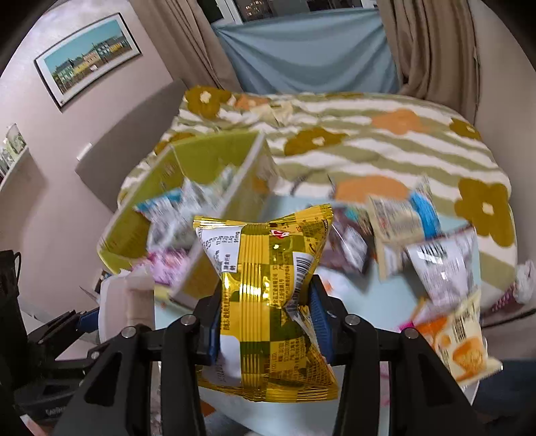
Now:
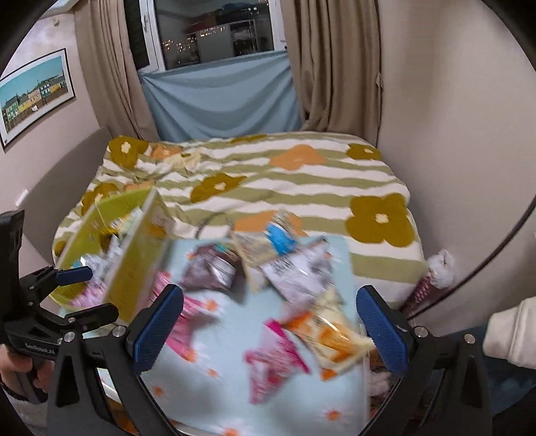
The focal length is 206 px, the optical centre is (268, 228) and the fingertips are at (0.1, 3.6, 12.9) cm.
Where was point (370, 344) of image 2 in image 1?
[495, 367]
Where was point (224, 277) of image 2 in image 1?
[355, 254]
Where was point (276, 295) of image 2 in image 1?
[408, 288]
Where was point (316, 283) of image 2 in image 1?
[464, 282]
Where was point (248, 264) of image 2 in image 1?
[382, 241]
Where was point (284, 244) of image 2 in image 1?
[433, 224]
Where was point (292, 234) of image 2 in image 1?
[435, 211]
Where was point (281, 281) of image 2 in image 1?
[431, 273]
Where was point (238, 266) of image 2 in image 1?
[370, 243]
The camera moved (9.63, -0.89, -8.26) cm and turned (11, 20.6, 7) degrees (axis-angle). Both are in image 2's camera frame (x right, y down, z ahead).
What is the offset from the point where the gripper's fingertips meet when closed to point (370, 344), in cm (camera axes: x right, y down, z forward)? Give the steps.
Match in image 1: (495, 367)
Lens distortion: too large to triangulate
Depth by eye ≈ 20.5 cm
Right of the camera ≈ 12.8 cm
Down from the camera ≈ 14.5 cm
From the fingertips = (right, down, depth) − fingertips = (12.8, 14.5, 20.5) − (0.1, 3.6, 12.9) = (12.7, 10.9, 7.6) cm
Between the fingers? no
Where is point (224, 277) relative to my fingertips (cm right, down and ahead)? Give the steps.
Match in image 1: (355, 254)
Lens distortion: too large to triangulate
Depth by eye ≈ 31.7 cm
Right of the camera ≈ -7.0 cm
Down from the camera ≈ 7.7 cm
From the fingertips = (right, down, depth) − fingertips = (-7.0, 7.7, 31.7) − (0.1, 3.6, 12.9) = (-7.1, 4.1, 18.8) cm
Between the fingers? no
